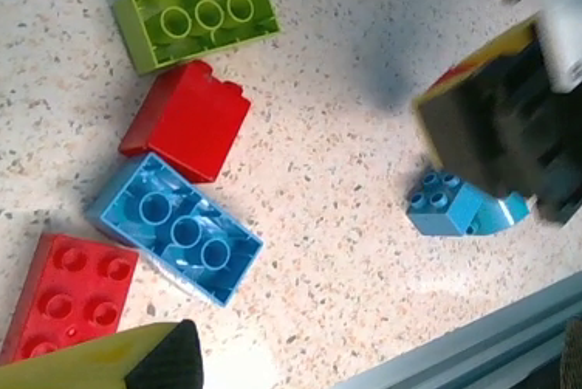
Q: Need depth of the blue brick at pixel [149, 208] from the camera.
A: 9.3 in
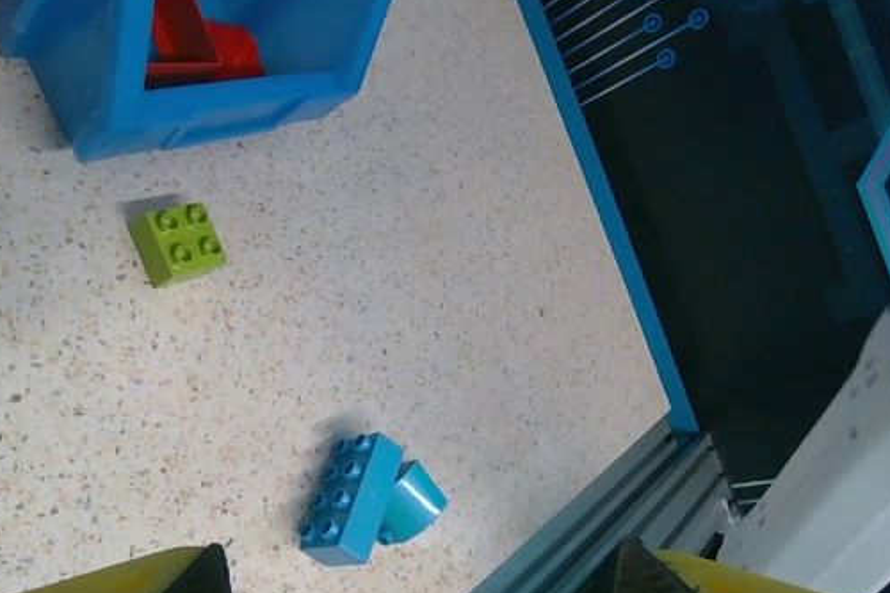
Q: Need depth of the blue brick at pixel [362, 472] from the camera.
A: 13.5 in
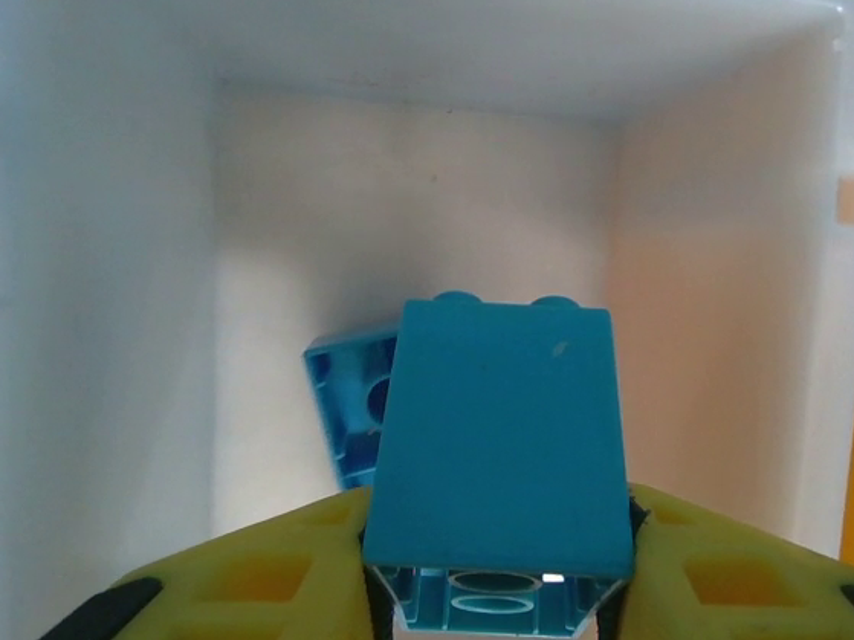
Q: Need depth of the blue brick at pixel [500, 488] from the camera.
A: 2.9 in
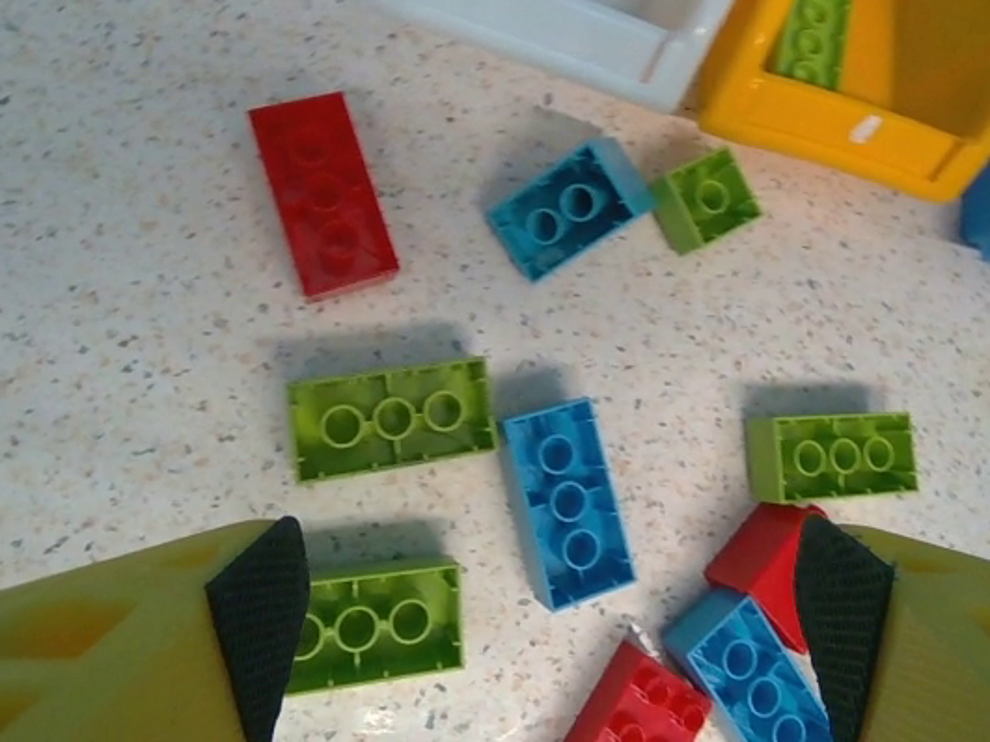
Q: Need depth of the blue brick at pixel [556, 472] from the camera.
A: 9.5 in
